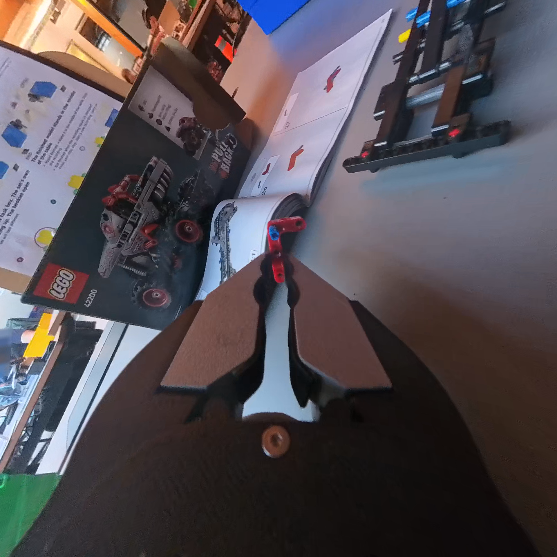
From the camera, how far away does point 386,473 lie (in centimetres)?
4.5

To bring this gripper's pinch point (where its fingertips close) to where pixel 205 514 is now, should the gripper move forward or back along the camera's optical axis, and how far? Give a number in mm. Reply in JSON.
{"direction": "back", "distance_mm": 112}

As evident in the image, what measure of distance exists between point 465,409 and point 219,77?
8.337 feet

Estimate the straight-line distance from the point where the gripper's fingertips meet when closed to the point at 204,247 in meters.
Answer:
0.173

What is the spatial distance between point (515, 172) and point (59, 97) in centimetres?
52.3

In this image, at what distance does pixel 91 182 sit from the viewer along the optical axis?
0.714ft

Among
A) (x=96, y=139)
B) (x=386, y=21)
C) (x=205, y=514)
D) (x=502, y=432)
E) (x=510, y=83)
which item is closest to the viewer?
(x=205, y=514)

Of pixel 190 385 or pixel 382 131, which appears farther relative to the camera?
pixel 382 131

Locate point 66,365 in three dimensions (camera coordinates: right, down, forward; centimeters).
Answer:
(-134.9, 55.3, 148.8)

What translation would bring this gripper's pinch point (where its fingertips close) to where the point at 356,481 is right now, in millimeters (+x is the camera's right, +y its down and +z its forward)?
(15, 53, -108)

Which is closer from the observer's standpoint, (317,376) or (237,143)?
(317,376)

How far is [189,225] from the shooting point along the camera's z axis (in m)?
0.280

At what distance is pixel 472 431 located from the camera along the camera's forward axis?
0.299ft

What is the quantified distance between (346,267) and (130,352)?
1.284 feet

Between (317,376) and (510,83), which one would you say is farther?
(510,83)

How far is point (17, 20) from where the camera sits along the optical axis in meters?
4.409

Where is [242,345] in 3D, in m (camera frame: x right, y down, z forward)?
(-0.012, 0.022, 0.076)

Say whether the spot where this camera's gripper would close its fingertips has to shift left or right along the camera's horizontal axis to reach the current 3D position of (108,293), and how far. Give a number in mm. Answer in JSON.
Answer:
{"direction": "left", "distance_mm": 169}

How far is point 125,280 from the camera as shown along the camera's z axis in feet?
0.794

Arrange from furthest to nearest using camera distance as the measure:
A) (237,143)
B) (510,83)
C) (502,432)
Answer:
(237,143) → (510,83) → (502,432)

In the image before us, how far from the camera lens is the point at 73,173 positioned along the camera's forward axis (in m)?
0.331

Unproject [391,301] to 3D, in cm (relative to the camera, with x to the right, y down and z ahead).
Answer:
(6.2, 1.3, 12.9)

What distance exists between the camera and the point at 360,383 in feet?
0.214

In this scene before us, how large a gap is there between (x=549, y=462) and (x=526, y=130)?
140 millimetres

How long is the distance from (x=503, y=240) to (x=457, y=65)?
0.321 feet

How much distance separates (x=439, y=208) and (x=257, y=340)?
0.123 m

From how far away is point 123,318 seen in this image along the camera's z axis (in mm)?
244
